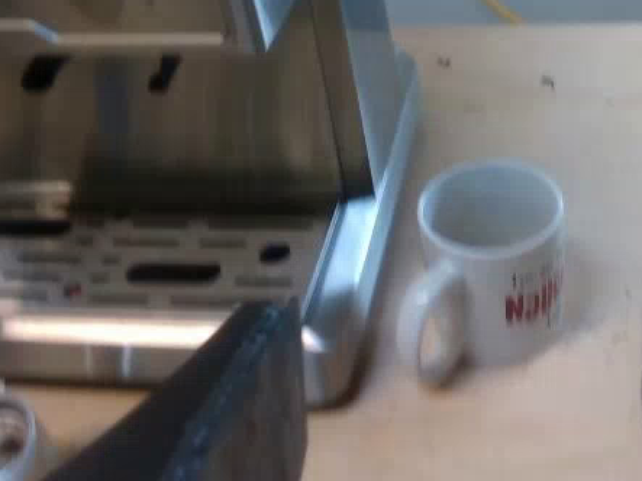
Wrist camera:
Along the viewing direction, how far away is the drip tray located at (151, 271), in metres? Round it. 0.53
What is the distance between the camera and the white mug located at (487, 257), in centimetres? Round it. 46
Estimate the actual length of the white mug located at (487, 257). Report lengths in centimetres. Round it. 12
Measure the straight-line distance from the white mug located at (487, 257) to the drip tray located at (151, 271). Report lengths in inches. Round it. 8
